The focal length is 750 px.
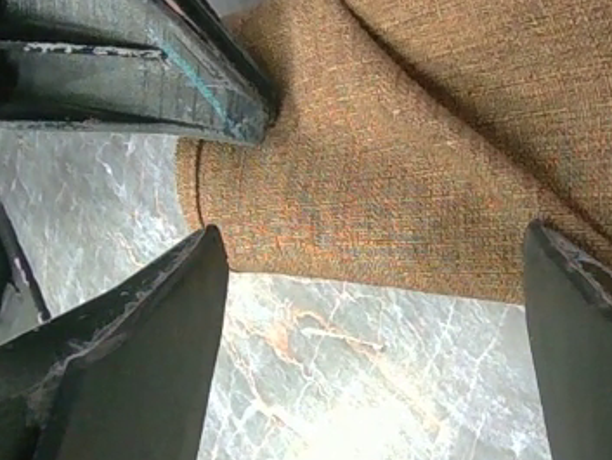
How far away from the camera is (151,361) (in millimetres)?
105

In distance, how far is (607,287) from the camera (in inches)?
4.18

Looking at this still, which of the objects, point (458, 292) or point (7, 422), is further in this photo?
point (458, 292)

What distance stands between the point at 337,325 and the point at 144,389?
0.437 ft

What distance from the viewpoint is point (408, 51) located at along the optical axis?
0.18 metres

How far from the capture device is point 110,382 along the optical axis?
90mm

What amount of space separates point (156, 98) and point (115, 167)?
0.393 feet

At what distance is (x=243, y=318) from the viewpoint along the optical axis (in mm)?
267

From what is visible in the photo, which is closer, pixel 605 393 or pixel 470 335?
pixel 605 393

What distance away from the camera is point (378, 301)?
0.713 ft

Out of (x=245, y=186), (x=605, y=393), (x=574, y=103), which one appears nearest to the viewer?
(x=605, y=393)

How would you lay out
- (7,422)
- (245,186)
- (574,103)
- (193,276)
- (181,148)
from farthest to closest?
(181,148) > (245,186) > (574,103) > (193,276) > (7,422)

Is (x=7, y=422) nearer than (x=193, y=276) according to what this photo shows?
Yes

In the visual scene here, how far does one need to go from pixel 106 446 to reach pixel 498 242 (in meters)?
0.10

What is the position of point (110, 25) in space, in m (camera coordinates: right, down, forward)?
(-0.050, -0.053, 0.196)

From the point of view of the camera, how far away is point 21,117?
0.681 feet

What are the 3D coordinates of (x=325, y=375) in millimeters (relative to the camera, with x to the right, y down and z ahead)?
(7, 45, 239)

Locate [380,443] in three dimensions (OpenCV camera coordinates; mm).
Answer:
(22, 62, 224)

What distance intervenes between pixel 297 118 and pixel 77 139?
0.17 metres

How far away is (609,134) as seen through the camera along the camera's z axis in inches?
5.73

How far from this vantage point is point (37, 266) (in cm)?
39.1

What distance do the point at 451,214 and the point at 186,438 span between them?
0.263 ft

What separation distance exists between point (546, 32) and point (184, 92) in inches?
3.98
